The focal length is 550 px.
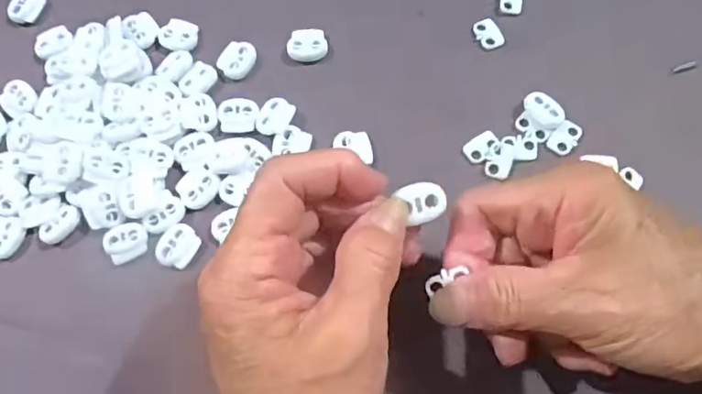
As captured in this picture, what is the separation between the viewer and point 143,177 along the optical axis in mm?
280

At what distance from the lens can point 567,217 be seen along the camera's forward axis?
0.657 ft

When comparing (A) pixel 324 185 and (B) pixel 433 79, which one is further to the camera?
(B) pixel 433 79

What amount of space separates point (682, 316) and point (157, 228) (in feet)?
0.755

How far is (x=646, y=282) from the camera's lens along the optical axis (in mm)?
179

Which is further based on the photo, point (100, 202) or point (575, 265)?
point (100, 202)

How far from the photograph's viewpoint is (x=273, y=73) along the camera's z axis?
2.570 ft

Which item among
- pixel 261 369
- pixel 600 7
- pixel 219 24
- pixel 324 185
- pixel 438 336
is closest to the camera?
pixel 261 369

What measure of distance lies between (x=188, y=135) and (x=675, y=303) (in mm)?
233

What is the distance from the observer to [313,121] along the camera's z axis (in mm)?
809

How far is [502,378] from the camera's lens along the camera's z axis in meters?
0.249

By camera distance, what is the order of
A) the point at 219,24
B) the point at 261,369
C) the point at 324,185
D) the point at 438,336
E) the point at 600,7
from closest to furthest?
the point at 261,369, the point at 324,185, the point at 438,336, the point at 600,7, the point at 219,24

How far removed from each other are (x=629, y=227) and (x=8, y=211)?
0.292 m

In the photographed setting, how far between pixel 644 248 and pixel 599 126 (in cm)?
49.3

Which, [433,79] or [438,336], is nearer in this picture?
[438,336]

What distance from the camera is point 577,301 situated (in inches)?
7.27

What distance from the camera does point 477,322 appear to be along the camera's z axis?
0.666ft

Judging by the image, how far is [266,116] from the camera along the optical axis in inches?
11.37

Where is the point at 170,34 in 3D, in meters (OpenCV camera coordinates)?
(-0.102, -0.092, 0.309)

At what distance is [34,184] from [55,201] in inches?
0.55

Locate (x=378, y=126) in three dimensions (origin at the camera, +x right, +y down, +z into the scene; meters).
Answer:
(0.041, -0.102, 0.793)

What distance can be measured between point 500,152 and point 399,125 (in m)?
0.515

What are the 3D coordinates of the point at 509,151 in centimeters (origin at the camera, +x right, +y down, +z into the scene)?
(8.0, -2.3, 27.8)
